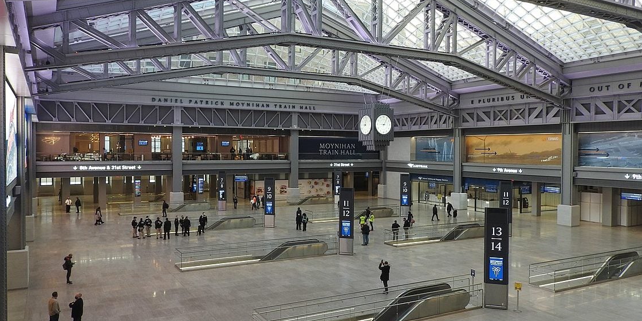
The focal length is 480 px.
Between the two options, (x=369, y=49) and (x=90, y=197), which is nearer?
(x=369, y=49)

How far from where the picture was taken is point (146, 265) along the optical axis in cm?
2103

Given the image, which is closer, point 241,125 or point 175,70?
point 175,70

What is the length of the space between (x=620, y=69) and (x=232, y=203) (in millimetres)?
34468

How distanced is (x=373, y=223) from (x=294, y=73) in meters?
13.9

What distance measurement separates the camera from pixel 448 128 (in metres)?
44.4

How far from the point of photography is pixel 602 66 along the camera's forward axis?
29399 millimetres

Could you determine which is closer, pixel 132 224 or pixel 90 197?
pixel 132 224

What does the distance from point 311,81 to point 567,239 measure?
26788 millimetres

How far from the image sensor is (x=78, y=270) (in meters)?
19.9

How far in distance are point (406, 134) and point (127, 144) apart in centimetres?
2848

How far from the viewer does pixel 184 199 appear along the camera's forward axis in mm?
47808

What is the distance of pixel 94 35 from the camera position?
1674cm

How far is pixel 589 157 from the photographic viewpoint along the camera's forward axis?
3405 cm

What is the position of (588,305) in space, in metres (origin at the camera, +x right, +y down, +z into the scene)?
(8.97, 4.87, 16.15)

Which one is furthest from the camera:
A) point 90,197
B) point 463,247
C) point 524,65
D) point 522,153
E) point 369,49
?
point 90,197

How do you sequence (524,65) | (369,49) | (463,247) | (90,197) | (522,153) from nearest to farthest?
(369,49) < (463,247) < (524,65) < (522,153) < (90,197)

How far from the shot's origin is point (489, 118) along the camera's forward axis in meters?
40.8

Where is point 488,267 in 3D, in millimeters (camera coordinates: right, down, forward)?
(5660, 3624, 16184)

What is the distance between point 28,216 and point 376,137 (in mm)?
20123

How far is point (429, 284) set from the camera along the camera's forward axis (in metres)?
18.2

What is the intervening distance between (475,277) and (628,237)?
1663 centimetres

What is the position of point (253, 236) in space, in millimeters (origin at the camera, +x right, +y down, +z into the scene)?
(-4028, 4553, 28494)
